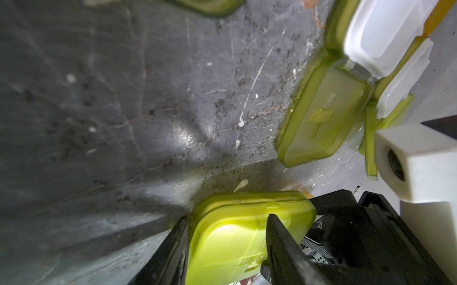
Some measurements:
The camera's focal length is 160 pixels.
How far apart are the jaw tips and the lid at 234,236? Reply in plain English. Around 0.007 m to the lid at 234,236.
